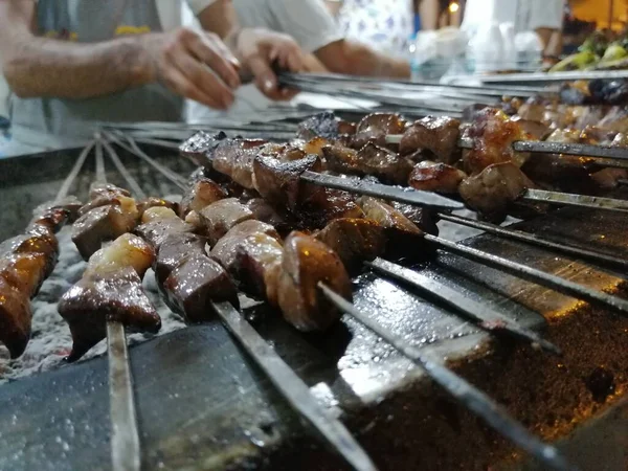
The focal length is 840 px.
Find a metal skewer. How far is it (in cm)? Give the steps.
Location: (462, 305)
Edges: (365, 263), (560, 353)
Size in the image = sqrt((560 - 365)**2 + (353 - 263)**2) = 215 px
Physical size ~ 10.0 cm
Depth = focal length * physical size / size in the image = 840 * 10.0 / 215 = 39.1 cm
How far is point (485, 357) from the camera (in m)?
0.371
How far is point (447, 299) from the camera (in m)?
0.396
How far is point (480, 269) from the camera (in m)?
0.441
